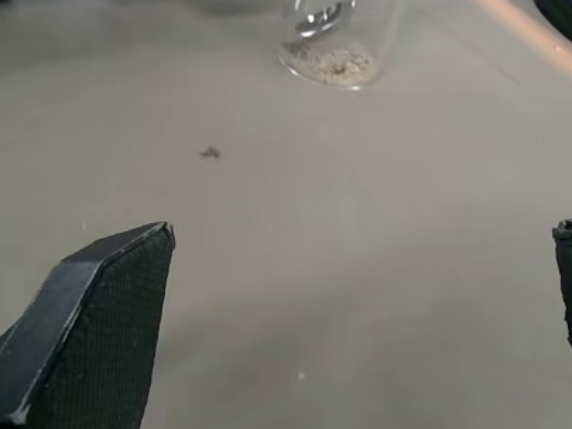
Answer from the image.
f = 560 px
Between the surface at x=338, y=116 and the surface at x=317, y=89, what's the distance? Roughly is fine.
~2 centimeters
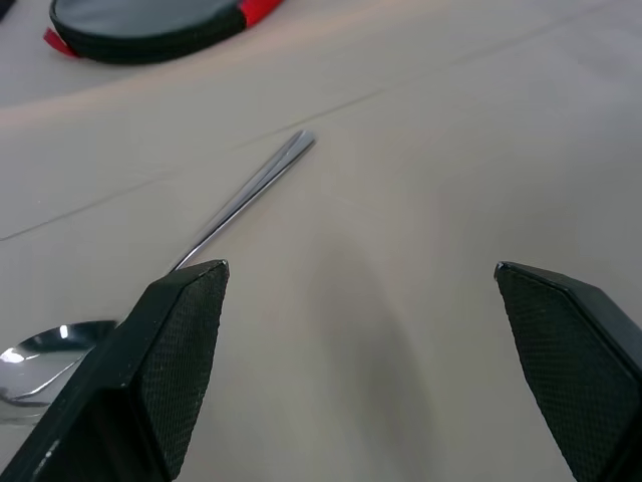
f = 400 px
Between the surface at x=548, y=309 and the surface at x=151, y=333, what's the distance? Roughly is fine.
~7 centimeters
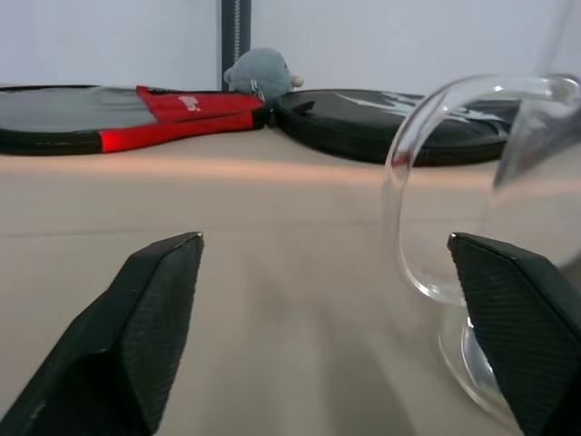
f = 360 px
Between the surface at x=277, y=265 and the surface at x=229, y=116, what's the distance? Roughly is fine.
~23 centimeters
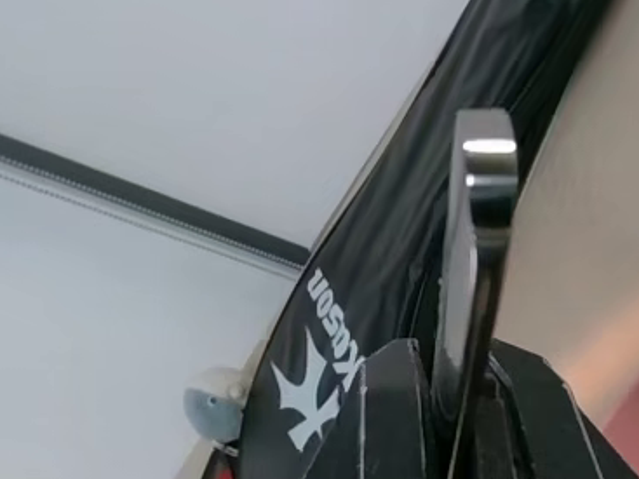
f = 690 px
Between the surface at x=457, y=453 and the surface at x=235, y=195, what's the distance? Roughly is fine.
~79 centimeters
